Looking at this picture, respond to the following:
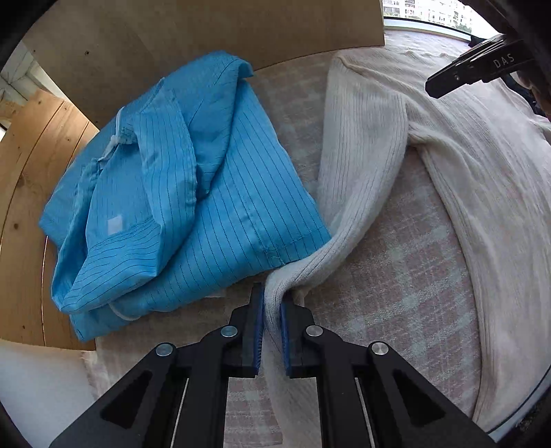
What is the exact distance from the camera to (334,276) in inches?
4.98

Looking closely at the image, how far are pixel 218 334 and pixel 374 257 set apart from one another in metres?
0.100

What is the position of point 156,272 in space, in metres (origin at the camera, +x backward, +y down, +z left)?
(-0.096, 0.020, 0.060)

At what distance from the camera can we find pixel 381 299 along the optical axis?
0.112 m

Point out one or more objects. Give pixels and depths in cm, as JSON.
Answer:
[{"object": "plaid-covered worktop", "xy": [406, 262], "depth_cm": 11.3}, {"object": "blue garment", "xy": [179, 193], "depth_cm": 9.8}, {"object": "sleeve", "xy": [358, 193], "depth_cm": 11.6}]

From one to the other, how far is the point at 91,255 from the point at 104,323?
0.065 meters

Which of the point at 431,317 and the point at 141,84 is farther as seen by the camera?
the point at 141,84

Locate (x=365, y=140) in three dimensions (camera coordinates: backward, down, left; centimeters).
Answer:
(-14.1, -7.1, -7.1)

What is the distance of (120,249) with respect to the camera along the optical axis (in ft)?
0.328

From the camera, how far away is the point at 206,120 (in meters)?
0.116

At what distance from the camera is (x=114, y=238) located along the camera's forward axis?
0.344 feet

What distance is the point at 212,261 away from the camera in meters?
0.101

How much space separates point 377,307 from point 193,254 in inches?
4.28

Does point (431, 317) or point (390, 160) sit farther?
point (390, 160)

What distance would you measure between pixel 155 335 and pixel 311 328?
166mm

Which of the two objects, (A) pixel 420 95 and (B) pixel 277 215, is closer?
(B) pixel 277 215

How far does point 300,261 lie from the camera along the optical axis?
0.351 ft

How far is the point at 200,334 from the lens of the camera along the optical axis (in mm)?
150
